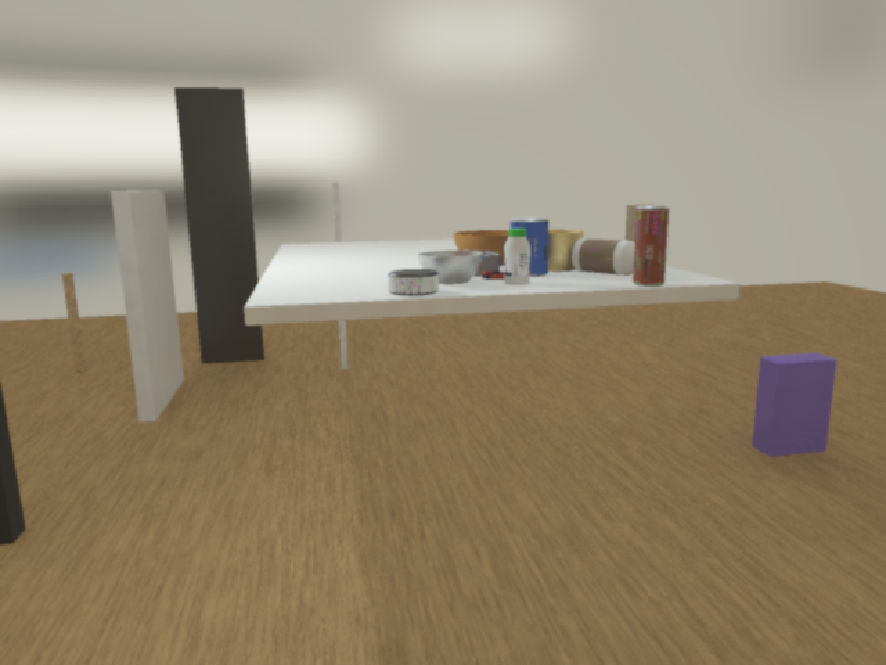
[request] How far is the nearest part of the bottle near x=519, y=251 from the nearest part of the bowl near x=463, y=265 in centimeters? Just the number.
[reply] 4.0
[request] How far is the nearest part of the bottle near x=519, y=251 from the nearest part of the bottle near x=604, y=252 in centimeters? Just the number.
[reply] 15.5
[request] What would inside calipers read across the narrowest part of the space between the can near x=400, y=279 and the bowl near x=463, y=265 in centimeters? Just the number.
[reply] 3.1
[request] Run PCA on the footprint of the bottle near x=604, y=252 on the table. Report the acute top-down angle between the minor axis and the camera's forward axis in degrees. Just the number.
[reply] 45
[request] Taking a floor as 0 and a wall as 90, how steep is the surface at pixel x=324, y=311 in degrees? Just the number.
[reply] 88
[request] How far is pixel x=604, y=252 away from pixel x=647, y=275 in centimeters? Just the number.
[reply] 15.0
